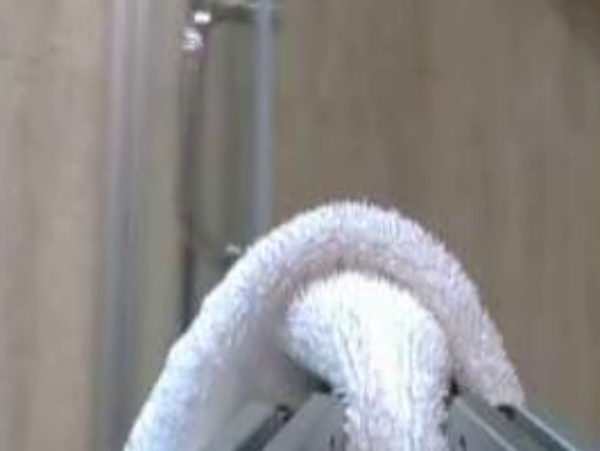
Q1. the towel near x=365, y=341 further from lens than the point at x=12, y=409
True or false?
A1. false

Q2. the point at x=73, y=318 further from lens than the point at x=383, y=80
True or false?
A2. false

Q3. the point at x=435, y=162 further from lens than the point at x=404, y=259
True or false?
A3. true

Q4. So how far is the towel near x=365, y=341 from the point at x=78, y=125? (Unit: metres)
A4. 0.833

